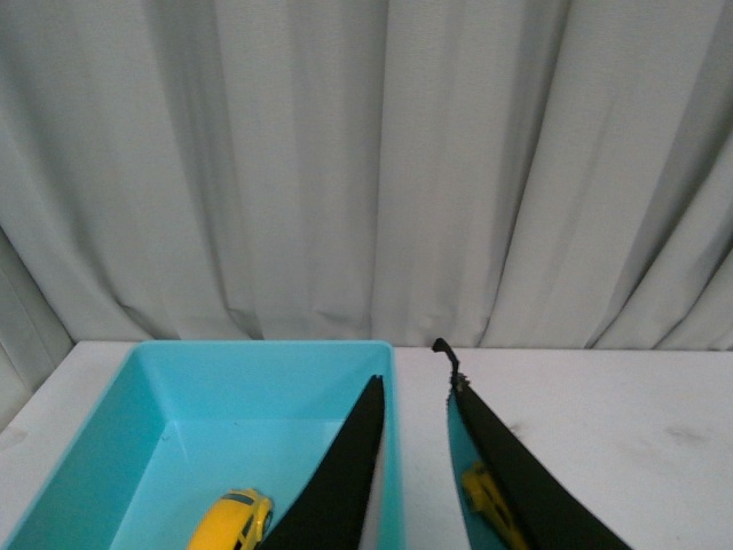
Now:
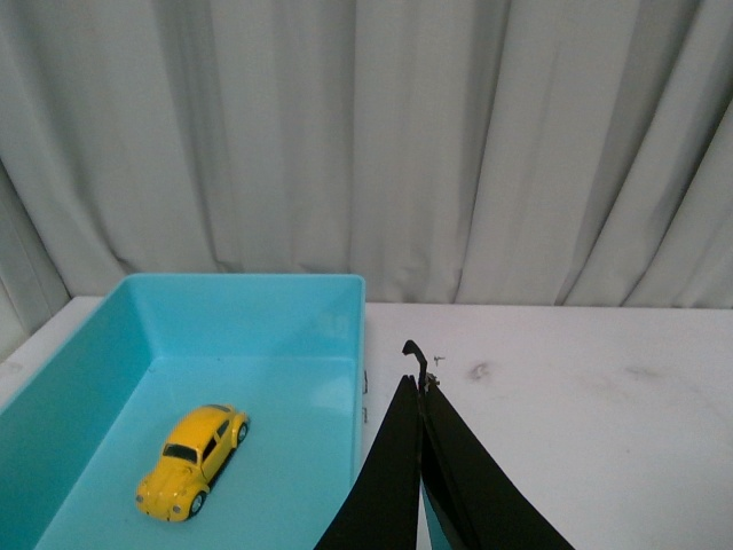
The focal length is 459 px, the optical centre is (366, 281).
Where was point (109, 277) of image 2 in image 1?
[113, 323]
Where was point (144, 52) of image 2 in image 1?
[148, 104]
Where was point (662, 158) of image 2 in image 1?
[715, 210]
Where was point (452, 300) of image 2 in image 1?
[477, 344]
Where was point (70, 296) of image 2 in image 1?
[73, 341]
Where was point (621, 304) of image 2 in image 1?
[654, 347]
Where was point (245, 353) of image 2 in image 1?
[264, 416]
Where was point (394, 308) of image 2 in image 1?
[417, 354]
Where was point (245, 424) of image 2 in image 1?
[270, 512]
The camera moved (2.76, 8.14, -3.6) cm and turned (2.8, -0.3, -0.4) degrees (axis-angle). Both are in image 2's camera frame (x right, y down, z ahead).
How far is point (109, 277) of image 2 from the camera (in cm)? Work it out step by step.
Match in image 1: (113, 323)
Lens distortion: small
Corrected for the turn = (113, 323) rotated by (-2.8, 0.3, 0.4) degrees = (114, 344)
Parallax in y = 344 − 277 = 67 px
Pixels from centre = 344 − 281 = 63 px
Depth = (focal length × move down − pixels from centre × move ahead) / parallax = (459 × 8.14 − 63 × (-3.6)) / 67 = (3736.26 − (-226.8)) / 67 = 3963.06 / 67 = 59.2 cm
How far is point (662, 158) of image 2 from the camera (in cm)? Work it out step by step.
Match in image 1: (715, 210)
Lens distortion: small
Corrected for the turn = (715, 210) rotated by (-2.8, 0.3, 0.4) degrees = (717, 235)
Parallax in y = 235 − 158 = 77 px
Pixels from centre = 235 − 281 = -46 px
Depth = (focal length × move down − pixels from centre × move ahead) / parallax = (459 × 8.14 − (-46) × (-3.6)) / 77 = (3736.26 − 165.6) / 77 = 3570.66 / 77 = 46.4 cm
